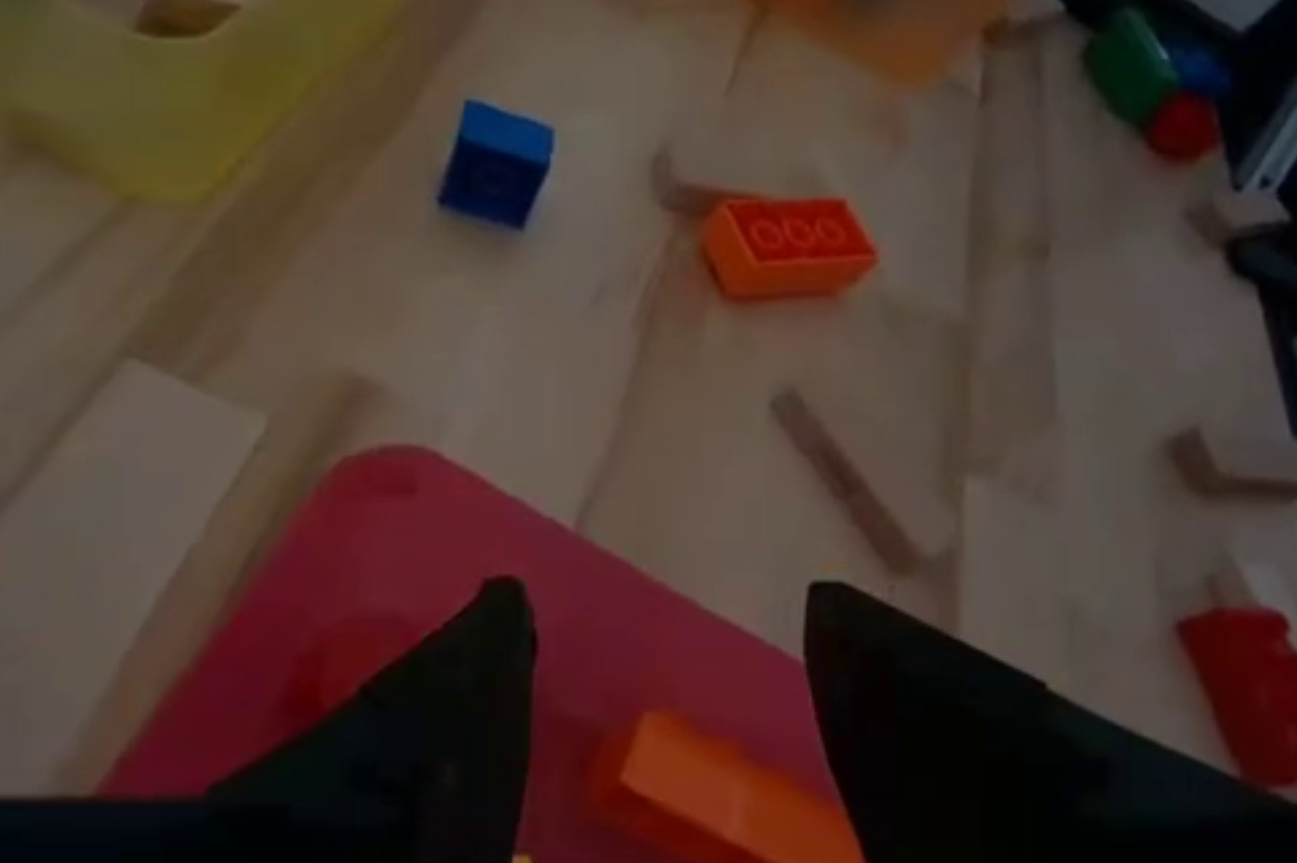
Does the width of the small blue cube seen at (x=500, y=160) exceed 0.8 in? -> yes
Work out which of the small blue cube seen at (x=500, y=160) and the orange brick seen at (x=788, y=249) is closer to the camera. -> the small blue cube
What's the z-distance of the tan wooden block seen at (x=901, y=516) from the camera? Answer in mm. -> approx. 300 mm
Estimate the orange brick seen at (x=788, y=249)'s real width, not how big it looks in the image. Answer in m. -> approx. 0.038 m
